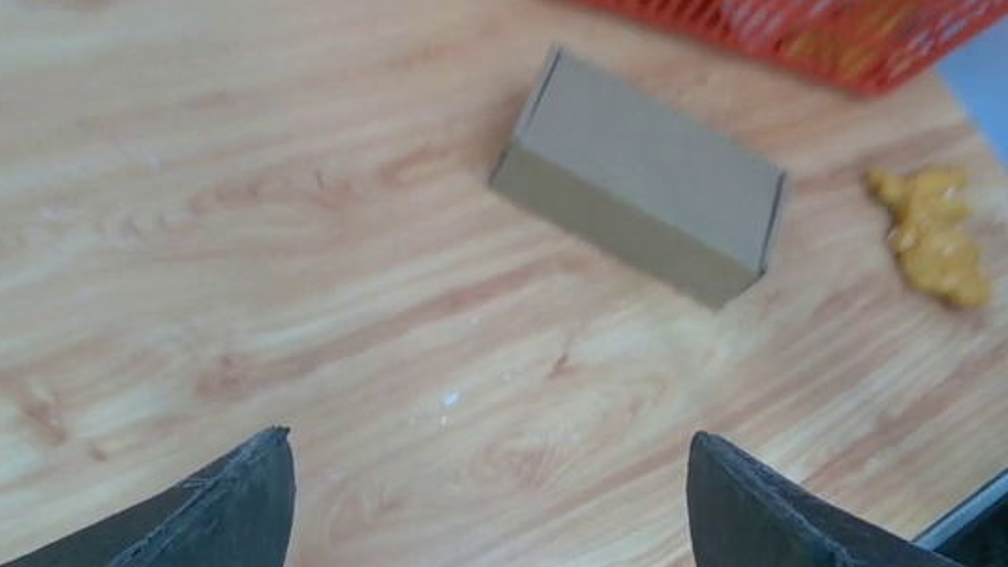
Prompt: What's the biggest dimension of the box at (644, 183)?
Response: 17.8 centimeters or so.

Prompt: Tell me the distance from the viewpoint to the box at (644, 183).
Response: Its depth is about 50.8 centimeters.

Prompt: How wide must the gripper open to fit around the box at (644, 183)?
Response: That'd be about 10.3 centimeters.

